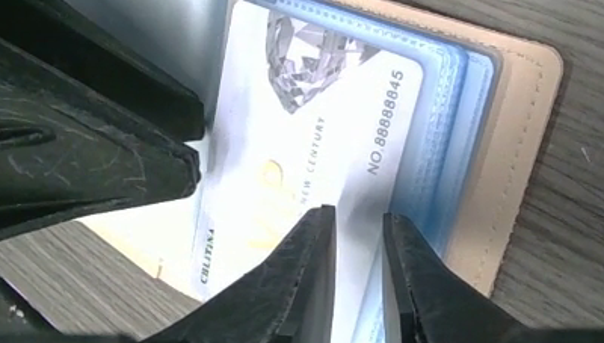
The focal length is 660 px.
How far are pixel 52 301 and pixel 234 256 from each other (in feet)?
0.386

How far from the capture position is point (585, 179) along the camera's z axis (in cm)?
13.0

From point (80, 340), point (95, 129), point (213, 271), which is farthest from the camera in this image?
point (213, 271)

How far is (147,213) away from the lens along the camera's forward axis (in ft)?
0.695

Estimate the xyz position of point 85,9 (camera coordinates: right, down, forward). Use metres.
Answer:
(-0.069, -0.052, 0.214)

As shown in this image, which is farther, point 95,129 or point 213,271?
point 213,271

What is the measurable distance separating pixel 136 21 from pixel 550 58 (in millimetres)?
125

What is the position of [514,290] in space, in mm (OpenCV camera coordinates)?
(48, 27, 145)

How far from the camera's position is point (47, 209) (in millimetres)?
163

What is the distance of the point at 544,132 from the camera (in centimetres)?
13.4

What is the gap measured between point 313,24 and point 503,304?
0.080 metres

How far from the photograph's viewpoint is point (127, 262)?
0.768 feet

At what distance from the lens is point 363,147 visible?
153 mm

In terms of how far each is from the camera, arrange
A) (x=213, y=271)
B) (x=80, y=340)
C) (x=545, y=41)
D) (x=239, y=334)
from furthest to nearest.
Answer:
(x=213, y=271)
(x=545, y=41)
(x=239, y=334)
(x=80, y=340)

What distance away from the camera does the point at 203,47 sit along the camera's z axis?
18.2 centimetres

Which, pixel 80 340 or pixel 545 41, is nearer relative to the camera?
pixel 80 340

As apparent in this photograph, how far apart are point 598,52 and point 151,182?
0.107m

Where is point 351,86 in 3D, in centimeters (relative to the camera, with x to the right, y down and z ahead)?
(1.2, -2.0, 15.3)

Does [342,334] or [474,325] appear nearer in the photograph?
[474,325]

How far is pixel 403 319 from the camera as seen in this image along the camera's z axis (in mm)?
86

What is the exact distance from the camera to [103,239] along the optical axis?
24.0cm

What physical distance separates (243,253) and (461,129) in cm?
7.5

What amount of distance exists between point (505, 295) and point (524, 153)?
1.34 inches
